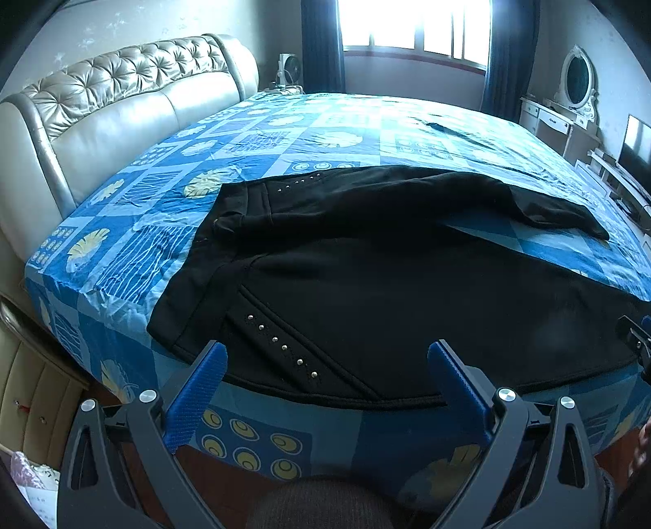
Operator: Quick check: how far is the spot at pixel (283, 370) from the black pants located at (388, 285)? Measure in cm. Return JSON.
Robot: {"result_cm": 13.5}
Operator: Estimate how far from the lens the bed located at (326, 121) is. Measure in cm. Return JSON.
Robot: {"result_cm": 80.2}
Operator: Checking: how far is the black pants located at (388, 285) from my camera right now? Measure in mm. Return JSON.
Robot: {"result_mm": 255}
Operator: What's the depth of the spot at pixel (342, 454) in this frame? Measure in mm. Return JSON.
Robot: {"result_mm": 180}
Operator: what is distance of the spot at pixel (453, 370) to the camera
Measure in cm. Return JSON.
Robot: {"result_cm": 8.2}
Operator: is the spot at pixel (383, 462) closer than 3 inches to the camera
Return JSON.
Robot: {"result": false}
